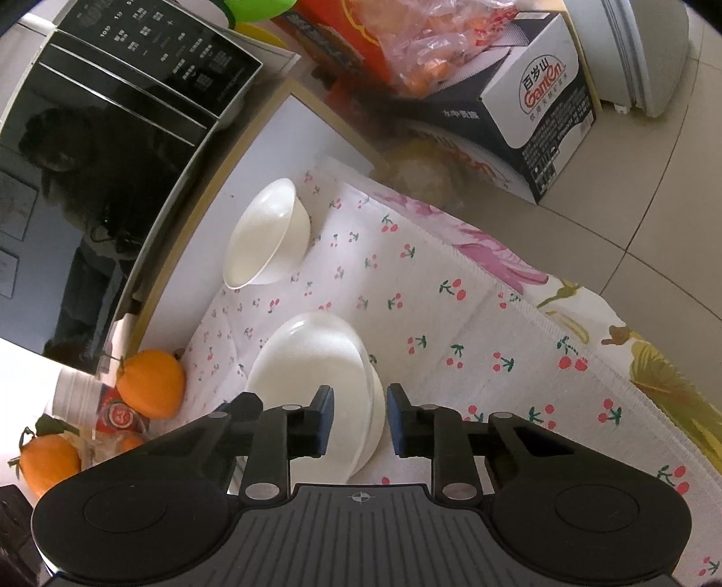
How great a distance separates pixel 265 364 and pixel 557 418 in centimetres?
16.5

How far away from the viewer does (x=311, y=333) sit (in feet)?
0.609

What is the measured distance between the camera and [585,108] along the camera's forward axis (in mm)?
403

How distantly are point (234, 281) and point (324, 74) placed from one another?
51.6cm

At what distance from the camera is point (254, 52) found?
288mm

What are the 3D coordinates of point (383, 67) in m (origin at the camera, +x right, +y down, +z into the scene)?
(0.034, -0.382, 0.428)

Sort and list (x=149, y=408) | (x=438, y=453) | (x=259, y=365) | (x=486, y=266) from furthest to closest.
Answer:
(x=149, y=408) → (x=259, y=365) → (x=486, y=266) → (x=438, y=453)

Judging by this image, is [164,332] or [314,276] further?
[164,332]

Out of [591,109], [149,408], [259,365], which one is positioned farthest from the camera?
[591,109]

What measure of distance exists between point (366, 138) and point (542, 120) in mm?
366

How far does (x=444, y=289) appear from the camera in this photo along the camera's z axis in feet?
0.613

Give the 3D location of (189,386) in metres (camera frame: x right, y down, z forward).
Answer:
(-0.220, 0.096, 0.386)

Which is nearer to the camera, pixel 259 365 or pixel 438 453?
pixel 438 453

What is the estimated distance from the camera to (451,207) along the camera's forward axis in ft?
1.939

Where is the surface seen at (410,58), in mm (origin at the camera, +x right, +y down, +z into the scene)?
(66, -343, 359)

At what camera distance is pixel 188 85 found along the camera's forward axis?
0.798 feet

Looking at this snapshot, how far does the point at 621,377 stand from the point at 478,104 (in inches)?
14.22

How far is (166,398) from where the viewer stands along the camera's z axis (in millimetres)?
361

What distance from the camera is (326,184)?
311mm

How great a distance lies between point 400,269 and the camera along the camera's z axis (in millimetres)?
214

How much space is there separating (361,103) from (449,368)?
24.22 inches

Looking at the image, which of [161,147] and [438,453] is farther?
[161,147]

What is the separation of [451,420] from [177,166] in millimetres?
346
